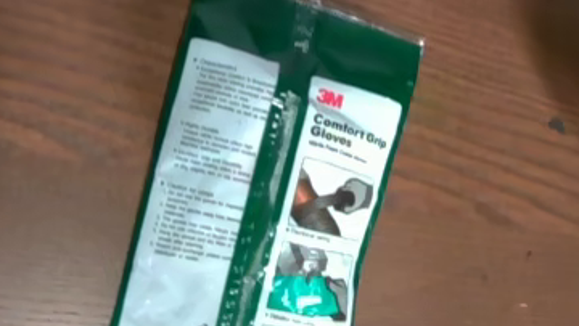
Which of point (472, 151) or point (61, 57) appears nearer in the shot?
point (61, 57)

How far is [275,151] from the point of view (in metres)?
0.288

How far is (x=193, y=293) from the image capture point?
0.277 meters

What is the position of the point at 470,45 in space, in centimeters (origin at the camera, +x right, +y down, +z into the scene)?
(11.9, -7.7, 34.2)

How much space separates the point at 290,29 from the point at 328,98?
4.5cm

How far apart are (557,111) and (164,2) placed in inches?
10.61

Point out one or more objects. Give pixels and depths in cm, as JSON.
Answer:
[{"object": "green glove pack", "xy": [261, 214], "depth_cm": 28.6}]

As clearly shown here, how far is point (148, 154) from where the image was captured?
28.6cm

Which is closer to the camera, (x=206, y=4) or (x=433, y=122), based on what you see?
(x=206, y=4)

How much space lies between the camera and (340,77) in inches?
11.95

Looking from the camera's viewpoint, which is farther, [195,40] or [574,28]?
[574,28]

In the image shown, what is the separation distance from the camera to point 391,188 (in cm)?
32.3

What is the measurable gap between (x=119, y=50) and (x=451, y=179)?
0.213 m

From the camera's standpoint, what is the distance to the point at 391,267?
32.1cm

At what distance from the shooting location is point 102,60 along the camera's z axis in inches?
11.07

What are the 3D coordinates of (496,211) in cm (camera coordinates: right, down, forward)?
(13.8, 3.2, 34.3)

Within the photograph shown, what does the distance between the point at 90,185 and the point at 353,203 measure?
5.61 inches

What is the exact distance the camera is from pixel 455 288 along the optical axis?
0.333m
